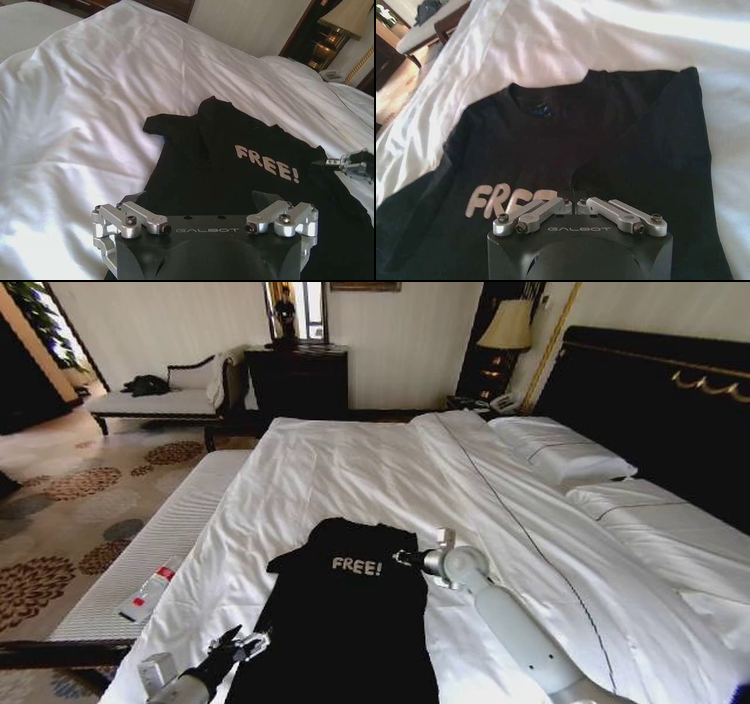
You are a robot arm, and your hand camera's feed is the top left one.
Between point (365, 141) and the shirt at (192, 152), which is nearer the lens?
the shirt at (192, 152)
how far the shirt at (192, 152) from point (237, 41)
approximately 3.491 m
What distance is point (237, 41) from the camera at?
approximately 3.479 m
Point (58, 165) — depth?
approximately 0.326 m
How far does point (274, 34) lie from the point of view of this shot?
approximately 3.450 m
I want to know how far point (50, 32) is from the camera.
approximately 1.078 m
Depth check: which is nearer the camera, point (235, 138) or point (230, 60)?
point (235, 138)
